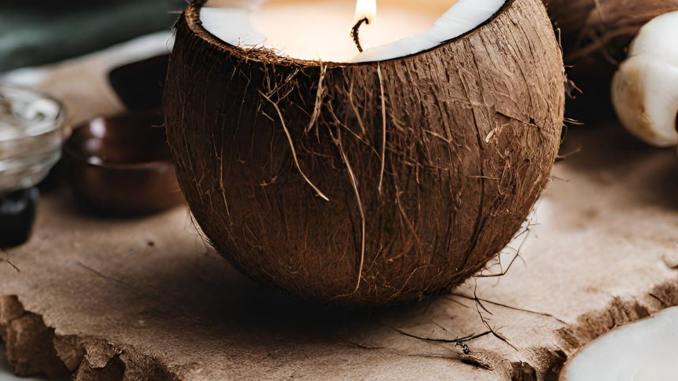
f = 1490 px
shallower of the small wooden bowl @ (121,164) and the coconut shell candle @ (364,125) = the coconut shell candle
